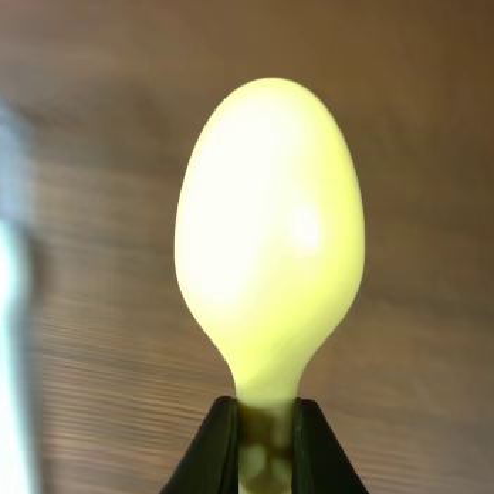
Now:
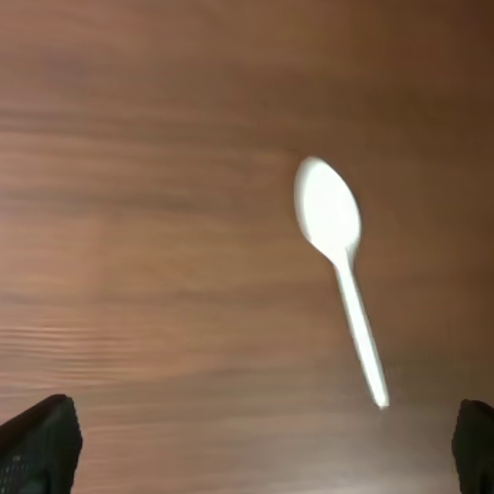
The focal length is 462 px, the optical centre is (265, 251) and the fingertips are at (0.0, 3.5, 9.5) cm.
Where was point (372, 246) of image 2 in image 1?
out of view
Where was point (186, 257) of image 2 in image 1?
[444, 374]
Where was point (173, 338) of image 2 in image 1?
[411, 470]
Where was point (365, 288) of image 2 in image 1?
out of view
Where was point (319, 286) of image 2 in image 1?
out of view
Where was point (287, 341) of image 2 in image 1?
out of view
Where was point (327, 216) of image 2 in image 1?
out of view
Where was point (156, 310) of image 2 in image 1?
[396, 431]
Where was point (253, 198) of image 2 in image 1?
out of view
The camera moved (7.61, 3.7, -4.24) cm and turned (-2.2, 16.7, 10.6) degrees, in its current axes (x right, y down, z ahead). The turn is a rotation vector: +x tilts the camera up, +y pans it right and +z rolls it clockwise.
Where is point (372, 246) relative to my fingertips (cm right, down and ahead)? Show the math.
In image 1: out of view, so can't triangulate
Depth ≈ 31.9 cm
Right of the camera = (x − centre x) × depth / focal length = (372 − 265) × 31.9 / 462 = 7.4 cm
Down from the camera = (y − centre y) × depth / focal length = (246 − 251) × 31.9 / 462 = -0.3 cm
Offset = (right, down, depth) − fingertips = (7.4, -0.3, 31.9) − (0.0, 3.5, 9.5) = (7.4, -3.8, 22.4) cm
Would the fingertips close on that exact spot? no
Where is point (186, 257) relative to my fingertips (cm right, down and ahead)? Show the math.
In image 1: (444, 374)
Lens distortion: small
With the camera's turn undone = (444, 374) rotated by (2.2, -16.7, -10.6) degrees = (317, 327)
Disparity in x = 317 − 186 = 131 px
Pixels from centre = 317 − 265 = 52 px
Depth = (focal length × move right − pixels from centre × move ahead) / disparity = (462 × 7.61 − 52 × (-4.24)) / 131 = (3515.82 − (-220.48)) / 131 = 3736.3 / 131 = 28.5 cm
Right of the camera = (x − centre x) × depth / focal length = (186 − 265) × 28.5 / 462 = -4.9 cm
Down from the camera = (y − centre y) × depth / focal length = (257 − 251) × 28.5 / 462 = 0.4 cm
Offset = (right, down, depth) − fingertips = (-4.9, 0.4, 28.5) − (0.0, 3.5, 9.5) = (-4.9, -3.1, 19.0) cm
Would the fingertips close on that exact spot? no
